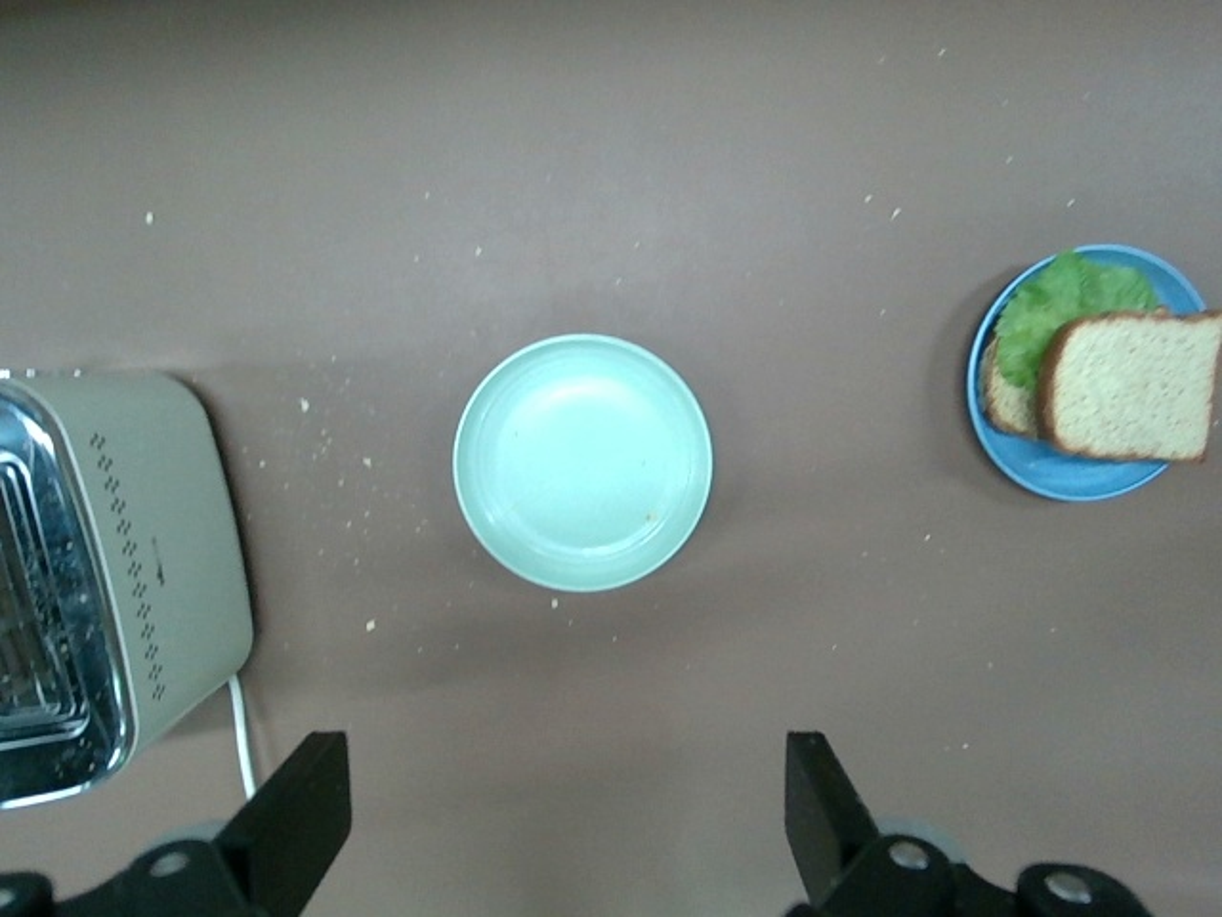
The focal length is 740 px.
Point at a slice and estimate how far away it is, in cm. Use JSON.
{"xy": [1127, 377], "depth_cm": 53.7}
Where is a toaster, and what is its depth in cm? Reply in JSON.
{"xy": [125, 597], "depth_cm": 43.2}
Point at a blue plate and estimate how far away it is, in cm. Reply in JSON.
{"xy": [1058, 476], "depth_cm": 59.6}
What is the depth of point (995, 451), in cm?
58.5
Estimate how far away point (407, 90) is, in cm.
54.7
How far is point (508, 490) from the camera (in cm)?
58.8
